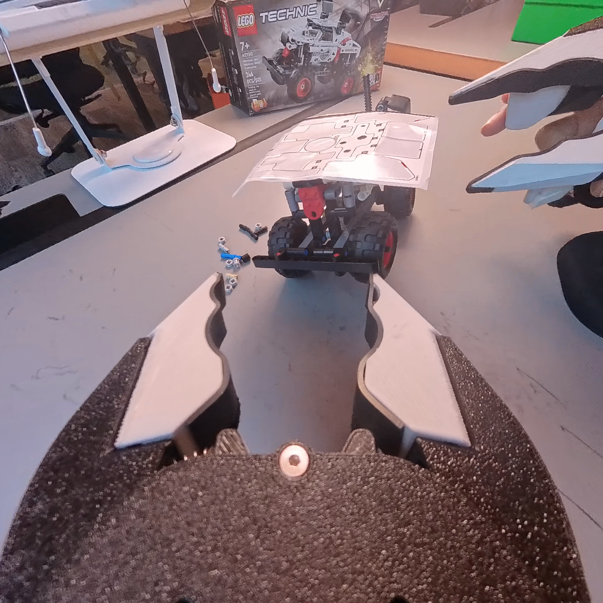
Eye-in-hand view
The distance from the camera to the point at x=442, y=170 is 0.34 metres.
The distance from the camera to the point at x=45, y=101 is 1.46 metres.
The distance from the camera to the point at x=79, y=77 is 1.50 metres.
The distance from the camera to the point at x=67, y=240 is 0.31 metres.
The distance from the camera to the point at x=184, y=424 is 0.06 metres.
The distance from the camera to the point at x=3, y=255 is 0.30 metres.
